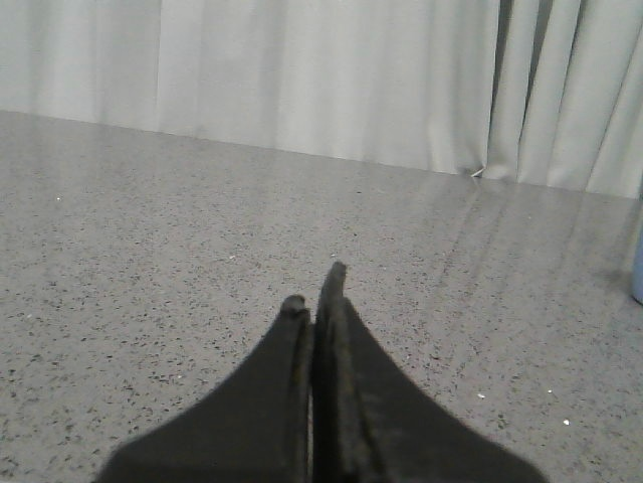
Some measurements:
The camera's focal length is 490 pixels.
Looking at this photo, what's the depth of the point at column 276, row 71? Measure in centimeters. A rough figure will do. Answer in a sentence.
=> The camera is separated from the point at column 276, row 71 by 74 cm.
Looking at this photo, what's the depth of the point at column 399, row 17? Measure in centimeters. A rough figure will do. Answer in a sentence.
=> The camera is separated from the point at column 399, row 17 by 71 cm.
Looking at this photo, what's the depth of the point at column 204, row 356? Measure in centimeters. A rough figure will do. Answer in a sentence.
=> The camera is separated from the point at column 204, row 356 by 27 cm.
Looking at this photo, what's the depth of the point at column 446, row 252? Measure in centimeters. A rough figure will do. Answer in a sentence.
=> The camera is separated from the point at column 446, row 252 by 47 cm.
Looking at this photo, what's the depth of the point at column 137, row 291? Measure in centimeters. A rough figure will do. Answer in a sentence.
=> The camera is separated from the point at column 137, row 291 by 32 cm.
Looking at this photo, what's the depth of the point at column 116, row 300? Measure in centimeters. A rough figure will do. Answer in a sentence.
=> The camera is separated from the point at column 116, row 300 by 31 cm.
